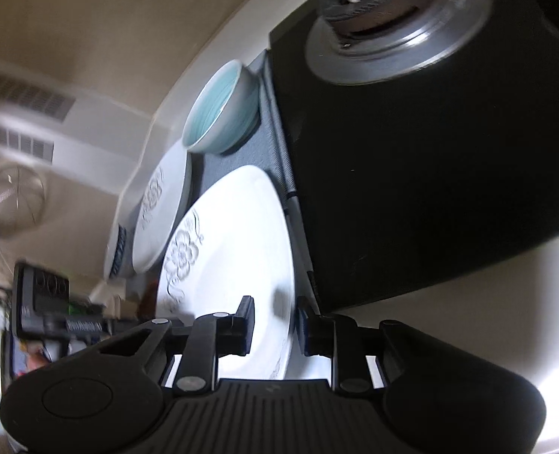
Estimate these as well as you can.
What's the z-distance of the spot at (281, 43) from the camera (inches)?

Around 12.7 inches

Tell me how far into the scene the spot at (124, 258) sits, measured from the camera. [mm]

Around 477 millimeters

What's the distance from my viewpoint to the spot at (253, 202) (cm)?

Around 21.5 centimeters

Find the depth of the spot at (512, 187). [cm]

Around 10.2 centimeters

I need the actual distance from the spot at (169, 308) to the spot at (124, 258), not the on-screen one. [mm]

Around 281 millimeters

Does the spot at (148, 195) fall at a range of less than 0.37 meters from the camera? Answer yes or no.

No

